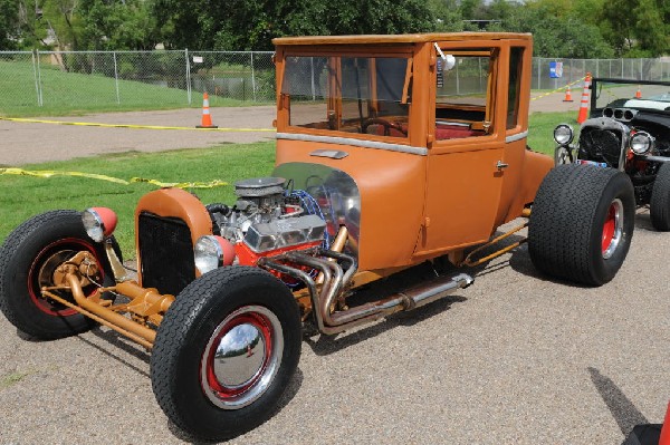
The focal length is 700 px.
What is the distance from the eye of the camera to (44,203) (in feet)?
25.5

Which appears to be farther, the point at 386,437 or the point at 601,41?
the point at 601,41

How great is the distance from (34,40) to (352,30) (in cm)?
3757

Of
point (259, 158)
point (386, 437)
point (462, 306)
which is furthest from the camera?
point (259, 158)

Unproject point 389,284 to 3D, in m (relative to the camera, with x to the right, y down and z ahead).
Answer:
(0.42, 0.49, 5.50)

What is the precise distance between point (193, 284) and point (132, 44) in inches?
1895

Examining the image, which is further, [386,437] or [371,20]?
[371,20]

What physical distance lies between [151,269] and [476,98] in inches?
109

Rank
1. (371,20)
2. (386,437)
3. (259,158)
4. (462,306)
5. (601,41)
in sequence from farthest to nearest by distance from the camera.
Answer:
1. (601,41)
2. (371,20)
3. (259,158)
4. (462,306)
5. (386,437)

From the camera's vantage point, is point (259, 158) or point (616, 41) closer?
point (259, 158)

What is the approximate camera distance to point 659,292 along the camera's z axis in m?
5.48

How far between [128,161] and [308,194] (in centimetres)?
732

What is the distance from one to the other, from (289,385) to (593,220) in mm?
2770

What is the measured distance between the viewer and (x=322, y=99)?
4926mm

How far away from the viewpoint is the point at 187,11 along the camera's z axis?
3180 centimetres

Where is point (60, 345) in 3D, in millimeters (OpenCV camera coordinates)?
(-1720, 771, 4418)

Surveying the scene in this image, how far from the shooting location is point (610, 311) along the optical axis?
200 inches

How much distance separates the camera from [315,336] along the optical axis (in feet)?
14.9

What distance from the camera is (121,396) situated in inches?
148

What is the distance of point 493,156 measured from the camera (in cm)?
493

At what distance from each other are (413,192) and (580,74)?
38.3 m

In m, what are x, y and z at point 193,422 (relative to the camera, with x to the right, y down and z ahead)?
(-0.64, 0.90, 3.18)

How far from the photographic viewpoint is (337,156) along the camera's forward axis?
4691 millimetres
